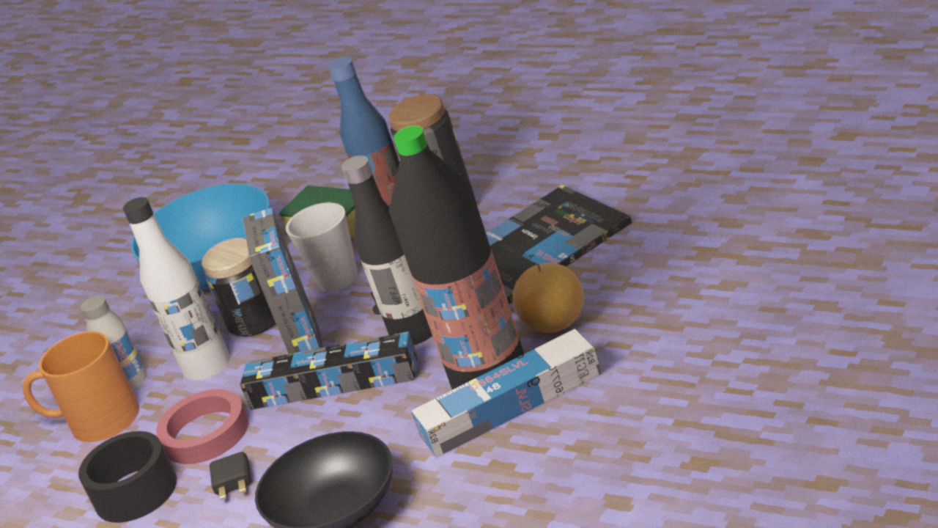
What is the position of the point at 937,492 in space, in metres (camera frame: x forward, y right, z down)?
(1.575, 0.424, 0.206)

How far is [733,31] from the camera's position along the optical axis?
2.42 metres

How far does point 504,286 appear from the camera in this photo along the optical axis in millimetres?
2026

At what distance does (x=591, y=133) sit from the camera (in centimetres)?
228.9

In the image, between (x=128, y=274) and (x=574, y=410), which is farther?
(x=128, y=274)

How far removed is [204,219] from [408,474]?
63.9 cm

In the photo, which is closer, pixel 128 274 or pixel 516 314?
pixel 516 314

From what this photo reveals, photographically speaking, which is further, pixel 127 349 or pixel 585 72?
pixel 585 72

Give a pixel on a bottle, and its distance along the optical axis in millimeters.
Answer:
[384, 255], 1928 millimeters

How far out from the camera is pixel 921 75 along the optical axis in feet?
7.16

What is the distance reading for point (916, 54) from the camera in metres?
2.23

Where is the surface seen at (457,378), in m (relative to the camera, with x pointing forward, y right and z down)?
(1.869, -0.012, 0.122)

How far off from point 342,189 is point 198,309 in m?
0.33

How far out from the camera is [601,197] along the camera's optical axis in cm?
215.0

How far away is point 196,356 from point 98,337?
0.373ft

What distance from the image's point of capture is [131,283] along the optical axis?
2.29 metres

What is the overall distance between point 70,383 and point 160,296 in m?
0.14

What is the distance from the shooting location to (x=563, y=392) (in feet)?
6.05

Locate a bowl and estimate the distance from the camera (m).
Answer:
(325, 482), 1.823 m
